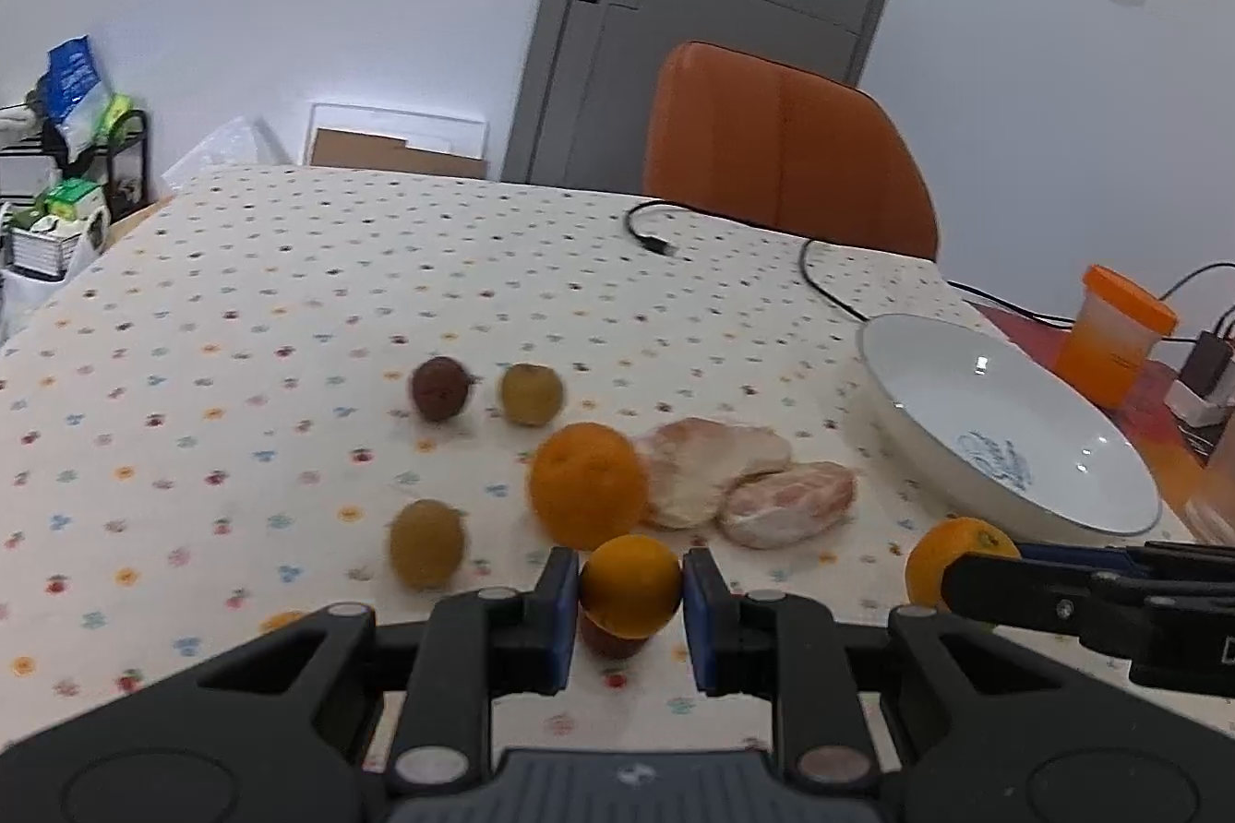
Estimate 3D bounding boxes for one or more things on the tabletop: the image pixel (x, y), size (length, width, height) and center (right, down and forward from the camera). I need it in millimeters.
- brown round fruit: [427, 539], [23, 18, 22], [-59, 43, 203] mm

